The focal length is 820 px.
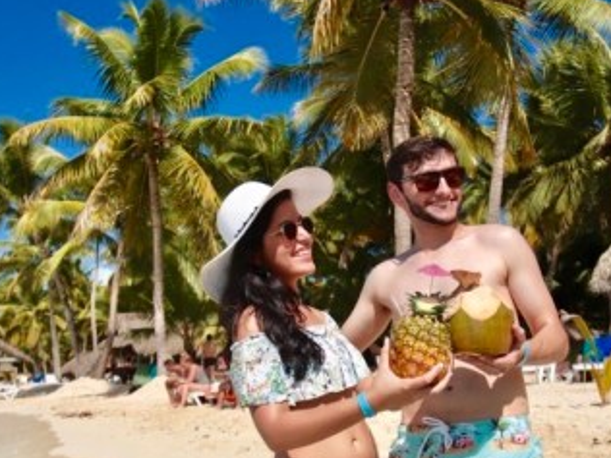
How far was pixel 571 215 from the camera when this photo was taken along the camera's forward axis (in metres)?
21.9

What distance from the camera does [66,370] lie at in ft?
107

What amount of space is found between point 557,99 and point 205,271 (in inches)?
824

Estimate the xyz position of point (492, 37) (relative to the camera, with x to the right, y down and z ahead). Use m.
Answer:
(2.90, -2.96, 12.64)

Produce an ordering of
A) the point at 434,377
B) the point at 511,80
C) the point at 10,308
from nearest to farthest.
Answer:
the point at 434,377
the point at 511,80
the point at 10,308

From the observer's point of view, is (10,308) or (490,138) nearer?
(490,138)

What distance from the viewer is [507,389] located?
6.63 feet

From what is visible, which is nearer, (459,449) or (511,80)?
(459,449)

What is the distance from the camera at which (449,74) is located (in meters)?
16.4

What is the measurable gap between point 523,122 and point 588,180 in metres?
5.33

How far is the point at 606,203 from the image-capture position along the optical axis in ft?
78.0

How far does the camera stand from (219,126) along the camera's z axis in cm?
2037

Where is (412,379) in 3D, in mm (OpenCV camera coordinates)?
(220, 308, 1650)

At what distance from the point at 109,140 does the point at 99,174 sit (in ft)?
7.84

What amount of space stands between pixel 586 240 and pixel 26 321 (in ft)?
115

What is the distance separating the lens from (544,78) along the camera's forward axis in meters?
22.2

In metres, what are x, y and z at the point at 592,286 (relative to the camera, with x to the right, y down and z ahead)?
(5.57, 1.12, 15.56)

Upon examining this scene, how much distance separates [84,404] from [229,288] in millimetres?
19575

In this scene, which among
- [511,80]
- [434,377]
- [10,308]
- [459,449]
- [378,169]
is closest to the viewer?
[434,377]

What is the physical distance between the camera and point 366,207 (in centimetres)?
2418

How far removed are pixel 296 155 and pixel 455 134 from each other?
374 cm

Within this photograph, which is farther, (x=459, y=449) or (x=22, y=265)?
(x=22, y=265)

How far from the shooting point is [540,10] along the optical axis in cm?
1620
